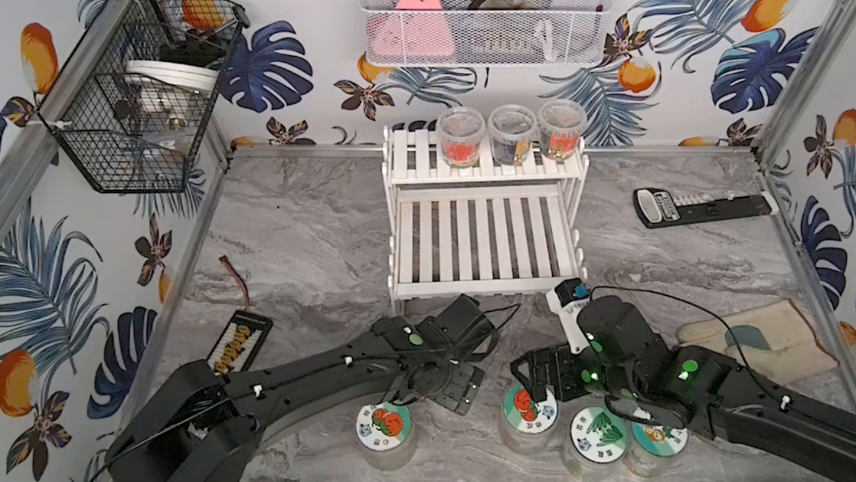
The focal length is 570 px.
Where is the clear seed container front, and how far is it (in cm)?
(460, 129), 79.5 cm
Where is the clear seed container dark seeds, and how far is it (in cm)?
(512, 126), 80.1 cm
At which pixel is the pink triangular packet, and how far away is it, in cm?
(417, 27), 96.2 cm
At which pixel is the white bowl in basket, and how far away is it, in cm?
(185, 76), 81.3 cm
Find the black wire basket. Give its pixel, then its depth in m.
(127, 114), 0.944 m
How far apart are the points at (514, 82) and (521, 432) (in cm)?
67.3
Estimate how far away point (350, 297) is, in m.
1.024
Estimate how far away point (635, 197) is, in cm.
115.1
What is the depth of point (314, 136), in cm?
127.4
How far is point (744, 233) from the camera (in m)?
1.111
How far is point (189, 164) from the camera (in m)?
0.760
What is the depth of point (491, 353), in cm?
71.8
